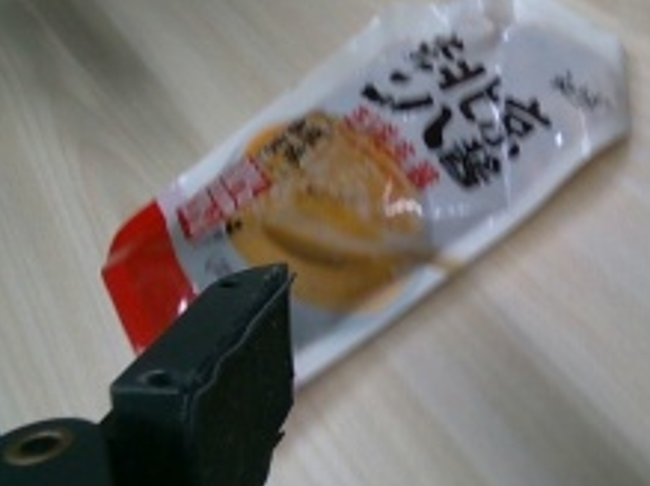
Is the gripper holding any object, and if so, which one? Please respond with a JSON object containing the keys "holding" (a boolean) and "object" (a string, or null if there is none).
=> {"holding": false, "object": null}
What's the camera's distance to the pouch at <384, 176>?
=> 17.8 cm.
How far into the scene is pixel <363, 134>, counting from the camera?
=> 19.4 cm.
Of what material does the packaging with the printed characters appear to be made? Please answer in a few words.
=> Glossy, flexible plastic film
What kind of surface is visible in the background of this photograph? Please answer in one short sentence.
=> The surface is pale and has a light wood-grain appearance.
